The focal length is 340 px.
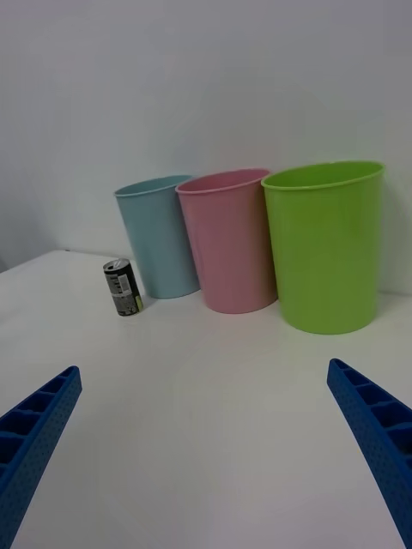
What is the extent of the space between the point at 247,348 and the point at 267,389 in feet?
0.286

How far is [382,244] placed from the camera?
0.511 m

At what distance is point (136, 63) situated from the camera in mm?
603

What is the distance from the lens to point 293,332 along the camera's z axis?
50.7 centimetres

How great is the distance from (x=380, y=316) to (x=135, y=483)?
396 mm

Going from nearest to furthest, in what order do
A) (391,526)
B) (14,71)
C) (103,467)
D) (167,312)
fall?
1. (391,526)
2. (103,467)
3. (167,312)
4. (14,71)

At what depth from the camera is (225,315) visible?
1.962ft

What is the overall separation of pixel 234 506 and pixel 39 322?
547 millimetres

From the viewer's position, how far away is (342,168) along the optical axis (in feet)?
1.581

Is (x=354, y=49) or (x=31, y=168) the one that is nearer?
(x=354, y=49)

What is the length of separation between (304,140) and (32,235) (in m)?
1.015

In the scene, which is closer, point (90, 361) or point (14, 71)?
point (90, 361)

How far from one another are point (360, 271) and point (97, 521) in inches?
16.10

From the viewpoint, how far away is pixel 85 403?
1.521 ft

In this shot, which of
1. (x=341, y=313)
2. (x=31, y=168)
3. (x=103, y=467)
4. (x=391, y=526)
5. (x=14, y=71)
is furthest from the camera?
(x=31, y=168)

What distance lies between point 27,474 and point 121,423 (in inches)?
13.67

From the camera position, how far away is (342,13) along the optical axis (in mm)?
393

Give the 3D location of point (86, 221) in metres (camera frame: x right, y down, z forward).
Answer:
(-0.332, -0.159, 0.963)

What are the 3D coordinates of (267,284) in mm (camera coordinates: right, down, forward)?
(110, 12, 573)

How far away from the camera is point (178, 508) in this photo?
31.9cm

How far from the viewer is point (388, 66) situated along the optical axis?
39.6 cm

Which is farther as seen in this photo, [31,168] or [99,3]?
[31,168]

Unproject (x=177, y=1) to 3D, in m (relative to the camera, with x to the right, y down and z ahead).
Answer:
(-0.038, -0.418, 0.504)
